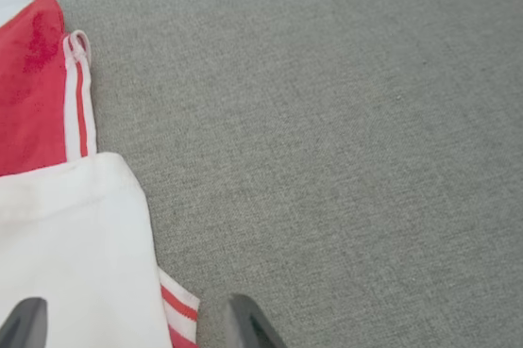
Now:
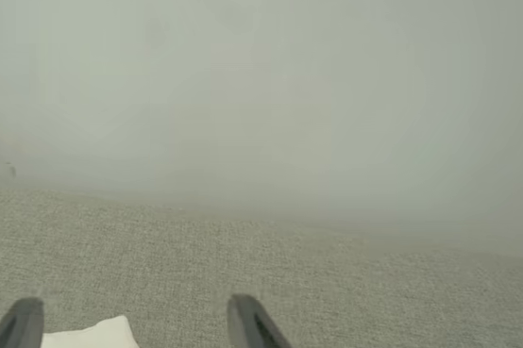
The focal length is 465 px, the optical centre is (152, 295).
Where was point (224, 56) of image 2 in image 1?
out of view
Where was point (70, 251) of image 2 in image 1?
out of view
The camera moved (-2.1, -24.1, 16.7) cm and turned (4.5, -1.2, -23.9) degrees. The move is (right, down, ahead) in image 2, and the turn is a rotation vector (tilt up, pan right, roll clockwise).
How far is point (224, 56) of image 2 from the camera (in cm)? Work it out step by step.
In image 1: out of view, so can't triangulate
Depth by eye ≈ 32.4 cm
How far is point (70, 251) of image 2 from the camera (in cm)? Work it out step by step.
In image 1: out of view, so can't triangulate
Depth by eye ≈ 21.8 cm
